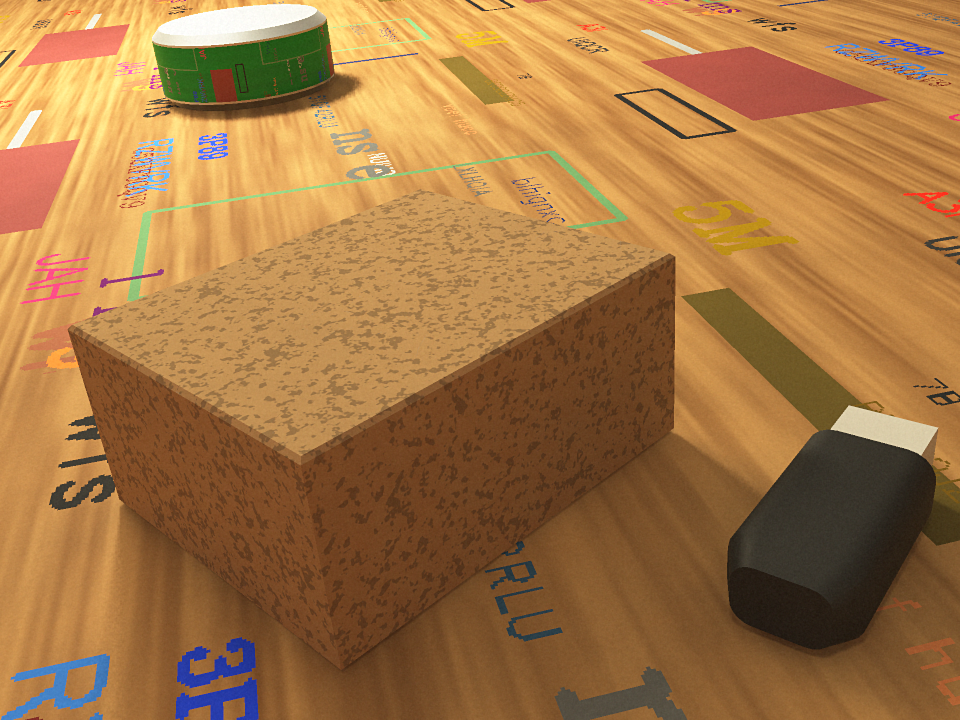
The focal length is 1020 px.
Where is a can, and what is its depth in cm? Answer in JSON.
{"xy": [244, 57], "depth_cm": 46.8}
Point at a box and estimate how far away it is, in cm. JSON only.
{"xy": [381, 403], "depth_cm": 15.0}
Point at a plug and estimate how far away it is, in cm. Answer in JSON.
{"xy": [834, 530], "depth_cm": 15.3}
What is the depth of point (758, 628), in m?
0.15
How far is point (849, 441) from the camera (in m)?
0.17
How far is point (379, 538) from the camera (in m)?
0.15
